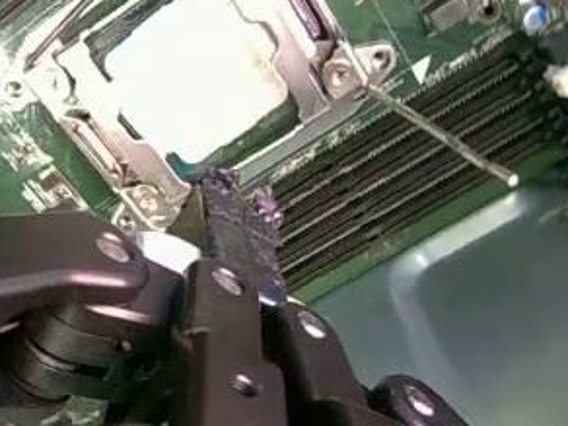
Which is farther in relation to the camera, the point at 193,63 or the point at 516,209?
the point at 516,209

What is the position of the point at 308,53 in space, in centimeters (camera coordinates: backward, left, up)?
(-22.8, -0.6, 4.5)

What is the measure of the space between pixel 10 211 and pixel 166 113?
6.3cm

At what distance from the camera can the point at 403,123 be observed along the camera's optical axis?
247 mm

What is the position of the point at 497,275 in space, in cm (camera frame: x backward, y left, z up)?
(-24.4, -6.3, -1.9)

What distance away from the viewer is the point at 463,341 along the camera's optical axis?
0.23 meters

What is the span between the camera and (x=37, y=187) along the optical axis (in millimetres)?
243

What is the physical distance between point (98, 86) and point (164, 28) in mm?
26

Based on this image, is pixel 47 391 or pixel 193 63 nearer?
pixel 47 391

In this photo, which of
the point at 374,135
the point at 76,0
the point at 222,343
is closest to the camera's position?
the point at 222,343

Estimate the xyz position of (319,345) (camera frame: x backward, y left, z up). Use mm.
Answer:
(-121, -5, -21)

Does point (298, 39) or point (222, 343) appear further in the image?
point (298, 39)

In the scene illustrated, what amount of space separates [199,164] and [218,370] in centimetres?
15.4

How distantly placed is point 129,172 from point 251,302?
5.20 inches

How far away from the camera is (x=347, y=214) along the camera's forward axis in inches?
10.21

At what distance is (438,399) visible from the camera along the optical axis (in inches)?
4.86

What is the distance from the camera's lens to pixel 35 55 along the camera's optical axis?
218 mm

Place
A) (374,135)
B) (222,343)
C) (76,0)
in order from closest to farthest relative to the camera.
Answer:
1. (222,343)
2. (76,0)
3. (374,135)

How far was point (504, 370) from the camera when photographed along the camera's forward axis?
21.2cm

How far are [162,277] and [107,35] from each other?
0.12m

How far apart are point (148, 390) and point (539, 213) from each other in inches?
7.23

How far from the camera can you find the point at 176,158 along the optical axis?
0.778 feet

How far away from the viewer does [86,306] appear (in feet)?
0.34
